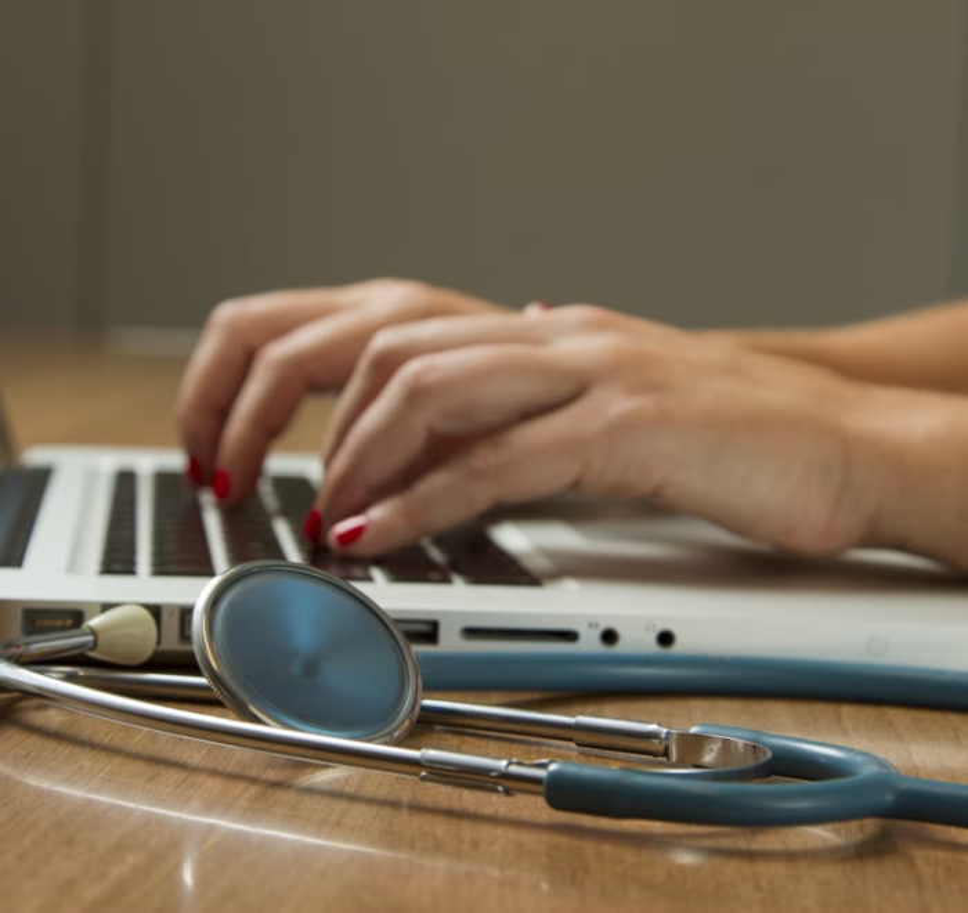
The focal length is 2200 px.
How far is the surface at column 169, row 646 from where the picture was taken?
The surface at column 169, row 646 has a depth from the camera of 446 mm.
Compare the surface at column 455, row 686 with the surface at column 884, row 537: which one is closer to the camera?
Depth-wise, of the surface at column 455, row 686 and the surface at column 884, row 537, the nearer is the surface at column 455, row 686.
Depth reading at the stethoscope chest piece?
Relative to the camera, the stethoscope chest piece sits at a depth of 403 mm.
the depth at the surface at column 911, row 423?
The surface at column 911, row 423 lies at roughly 560 mm from the camera.
Calculate the distance from the surface at column 884, row 537 to the stethoscope chest piece at column 306, row 653.
The straight-line distance between the surface at column 884, row 537 and the stethoscope chest piece at column 306, row 653 is 198 mm.
If you stretched a string from the surface at column 169, row 646 straight to the surface at column 455, row 686, how long would it be?
distance from the surface at column 169, row 646 to the surface at column 455, row 686 is roughly 59 mm
